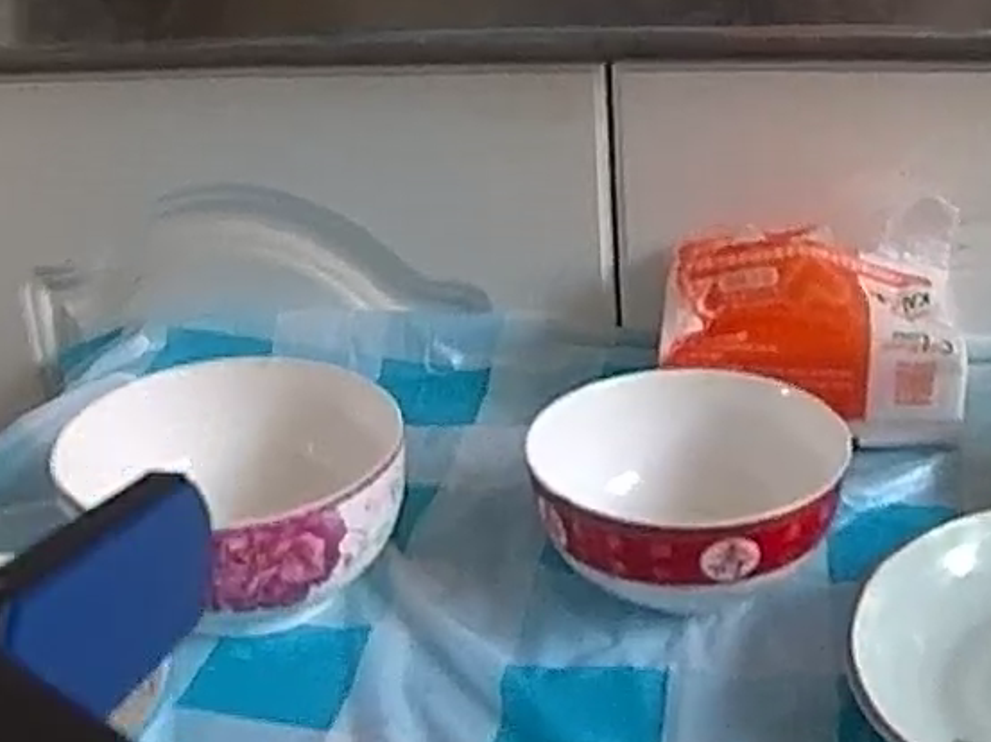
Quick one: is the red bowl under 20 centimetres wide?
Yes

